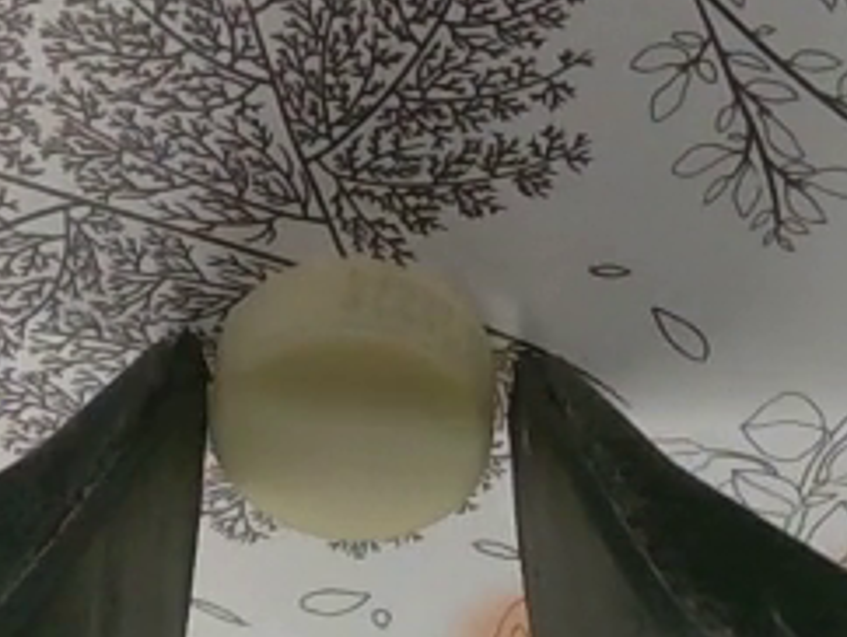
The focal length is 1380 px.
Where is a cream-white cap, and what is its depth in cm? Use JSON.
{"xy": [351, 397], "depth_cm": 13.8}
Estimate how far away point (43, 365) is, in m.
0.153
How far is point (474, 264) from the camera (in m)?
0.142
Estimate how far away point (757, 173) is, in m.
0.134
